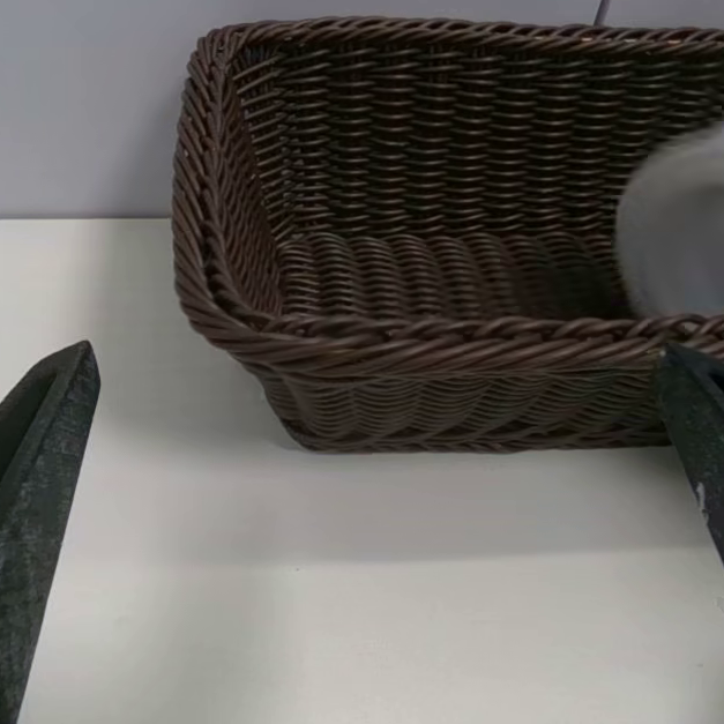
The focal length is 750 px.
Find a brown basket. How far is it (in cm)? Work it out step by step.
Pixel: (410, 150)
Edge pixels: (613, 29), (613, 446)
Apparent span = 446 - 29 = 417 px
Physical span ≈ 18.7 cm
Distance = focal length * physical span / apparent span = 750 * 18.7 / 417 = 33.6 cm
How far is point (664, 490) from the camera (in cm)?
30.1
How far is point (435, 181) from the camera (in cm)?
37.0
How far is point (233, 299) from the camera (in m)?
0.22
